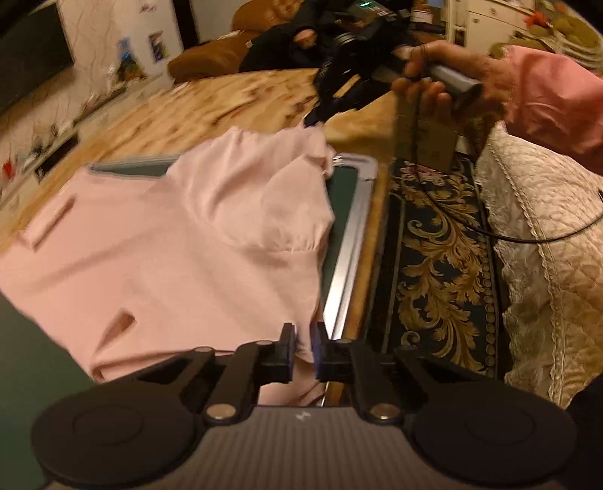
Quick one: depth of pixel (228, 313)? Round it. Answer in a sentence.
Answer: That's 18 centimetres.
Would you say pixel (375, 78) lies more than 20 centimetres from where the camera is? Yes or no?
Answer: yes
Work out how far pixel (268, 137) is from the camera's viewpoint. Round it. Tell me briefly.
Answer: Estimated at 33 centimetres.
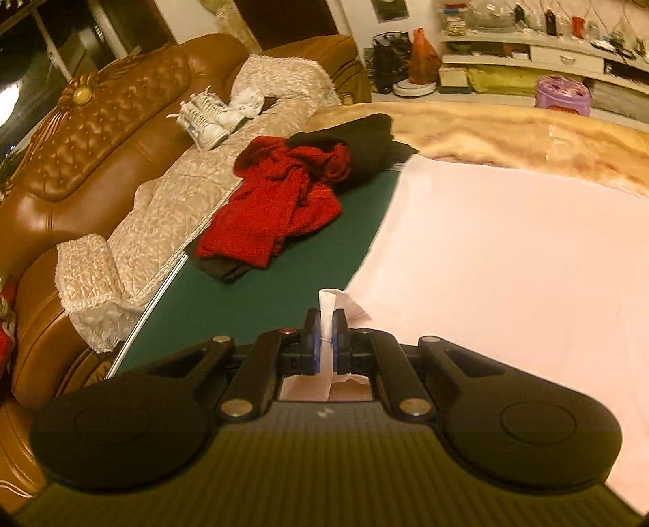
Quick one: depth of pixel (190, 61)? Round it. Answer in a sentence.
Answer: That's 128 centimetres.
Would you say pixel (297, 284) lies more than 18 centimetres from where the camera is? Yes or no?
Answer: yes
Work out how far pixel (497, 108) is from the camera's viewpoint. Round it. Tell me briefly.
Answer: Estimated at 52 centimetres.
